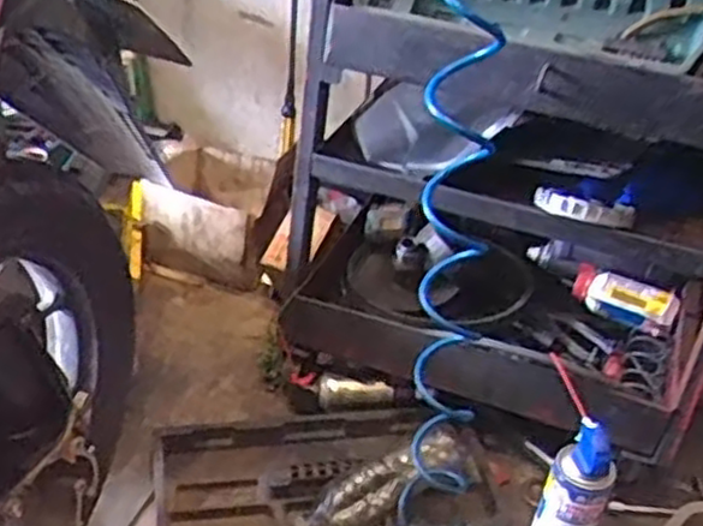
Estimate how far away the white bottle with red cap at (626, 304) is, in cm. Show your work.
Edges: (573, 284), (676, 318)
Real span ≈ 16.0 cm
Apparent span = √((676 - 573)² + (318 - 284)²) = 108 px
Focal length ≈ 860 px
Depth = focal length × real span / apparent span = 860 × 16.0 / 108 = 127.4 cm
